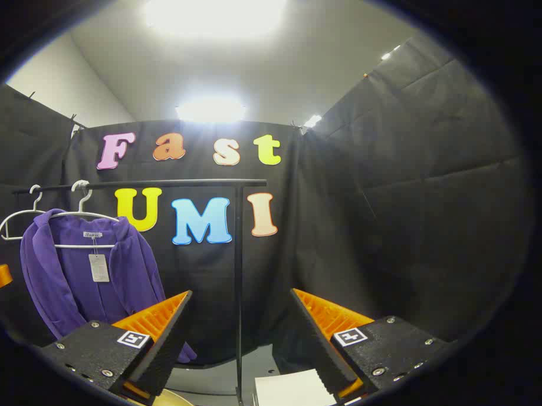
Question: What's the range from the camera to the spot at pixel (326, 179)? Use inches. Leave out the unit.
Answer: 43.6

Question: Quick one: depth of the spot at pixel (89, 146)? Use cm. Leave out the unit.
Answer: 91.3

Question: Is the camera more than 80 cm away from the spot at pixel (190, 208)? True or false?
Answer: true

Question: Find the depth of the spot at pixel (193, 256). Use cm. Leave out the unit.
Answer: 105.0

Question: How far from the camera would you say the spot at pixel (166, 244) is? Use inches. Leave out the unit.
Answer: 39.7

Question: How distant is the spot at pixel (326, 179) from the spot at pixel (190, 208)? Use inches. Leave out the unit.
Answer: 34.0

